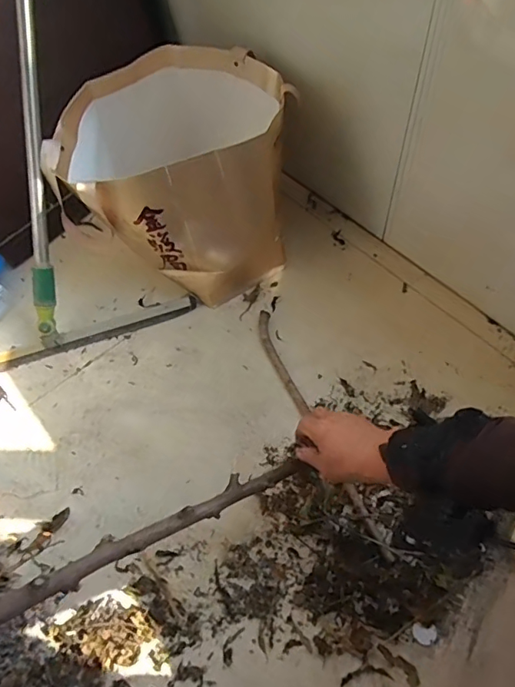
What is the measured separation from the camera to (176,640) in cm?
61.6

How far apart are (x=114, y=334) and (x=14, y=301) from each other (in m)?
0.217

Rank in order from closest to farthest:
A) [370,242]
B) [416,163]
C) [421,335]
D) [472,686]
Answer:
[472,686], [416,163], [421,335], [370,242]

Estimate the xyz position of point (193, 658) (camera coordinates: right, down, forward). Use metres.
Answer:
(-0.077, 0.381, 0.604)

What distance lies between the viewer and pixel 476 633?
1.979 feet

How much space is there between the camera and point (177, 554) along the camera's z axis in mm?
669

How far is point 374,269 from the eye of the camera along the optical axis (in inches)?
35.62

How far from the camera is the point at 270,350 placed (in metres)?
0.824

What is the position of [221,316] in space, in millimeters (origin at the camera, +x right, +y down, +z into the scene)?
(-63, -48, 879)

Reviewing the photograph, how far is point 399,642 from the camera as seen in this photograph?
1.962ft

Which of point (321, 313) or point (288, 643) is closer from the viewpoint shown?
point (288, 643)

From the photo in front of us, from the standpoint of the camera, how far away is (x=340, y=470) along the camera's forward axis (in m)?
0.506

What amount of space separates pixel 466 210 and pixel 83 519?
2.350 feet

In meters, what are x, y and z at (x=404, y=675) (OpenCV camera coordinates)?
(0.171, 0.387, 0.582)

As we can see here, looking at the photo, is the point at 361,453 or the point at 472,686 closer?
the point at 361,453

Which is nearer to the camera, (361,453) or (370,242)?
(361,453)

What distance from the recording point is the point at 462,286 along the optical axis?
83.6 centimetres

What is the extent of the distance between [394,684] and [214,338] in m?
0.538

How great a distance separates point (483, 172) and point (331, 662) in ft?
2.179

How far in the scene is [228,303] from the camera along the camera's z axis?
2.921 feet

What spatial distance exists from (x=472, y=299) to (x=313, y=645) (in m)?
0.580

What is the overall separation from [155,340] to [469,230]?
1.746 ft

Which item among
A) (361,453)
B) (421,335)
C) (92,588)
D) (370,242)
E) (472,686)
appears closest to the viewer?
(361,453)
